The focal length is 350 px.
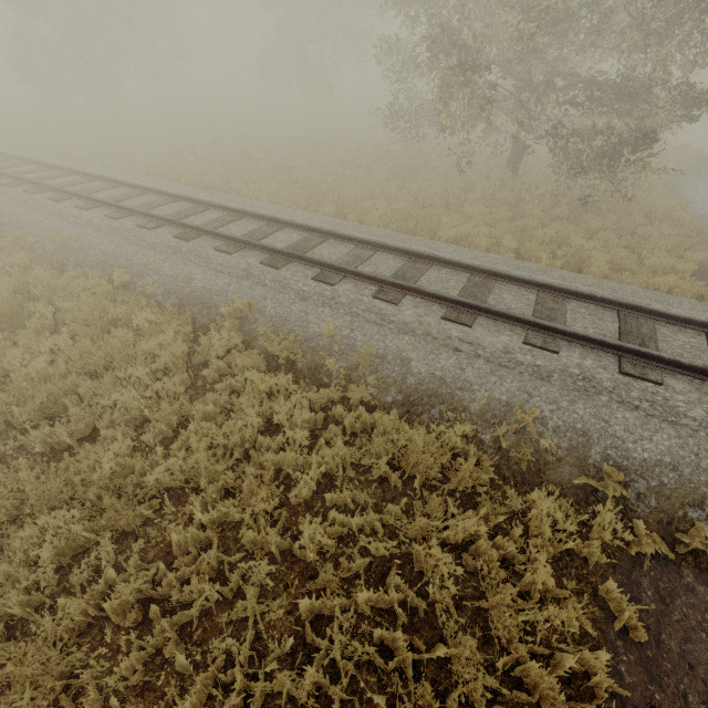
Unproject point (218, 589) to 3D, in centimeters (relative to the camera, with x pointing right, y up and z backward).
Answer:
(-131, -227, -343)

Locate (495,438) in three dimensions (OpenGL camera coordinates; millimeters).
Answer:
(1941, -1164, -4871)

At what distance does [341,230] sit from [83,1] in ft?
102

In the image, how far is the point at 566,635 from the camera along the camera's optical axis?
11.2 ft

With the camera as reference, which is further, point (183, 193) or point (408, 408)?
point (183, 193)

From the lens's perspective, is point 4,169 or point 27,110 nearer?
point 4,169

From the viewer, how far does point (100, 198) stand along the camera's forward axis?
1032cm

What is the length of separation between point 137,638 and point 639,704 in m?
4.57

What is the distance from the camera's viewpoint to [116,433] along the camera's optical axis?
15.8 ft

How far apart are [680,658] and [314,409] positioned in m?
4.76

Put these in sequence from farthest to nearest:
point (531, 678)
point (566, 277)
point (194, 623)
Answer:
point (566, 277) → point (194, 623) → point (531, 678)

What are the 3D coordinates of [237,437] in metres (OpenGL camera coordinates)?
(-1.49, -1.07, -4.52)

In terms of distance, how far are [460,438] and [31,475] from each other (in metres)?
5.15

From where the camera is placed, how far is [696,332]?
6258 mm

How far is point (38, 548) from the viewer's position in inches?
142

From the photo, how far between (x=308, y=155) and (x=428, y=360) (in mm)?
16188

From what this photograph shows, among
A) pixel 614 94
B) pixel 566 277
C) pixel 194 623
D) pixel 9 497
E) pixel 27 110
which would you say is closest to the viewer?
pixel 194 623

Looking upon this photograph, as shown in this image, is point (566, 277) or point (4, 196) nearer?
point (566, 277)

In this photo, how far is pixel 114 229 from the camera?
9.33 meters

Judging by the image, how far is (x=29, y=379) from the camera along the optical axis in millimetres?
5484

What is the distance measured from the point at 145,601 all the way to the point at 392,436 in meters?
3.17

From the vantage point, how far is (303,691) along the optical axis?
2.80 meters

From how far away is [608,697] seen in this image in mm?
3125
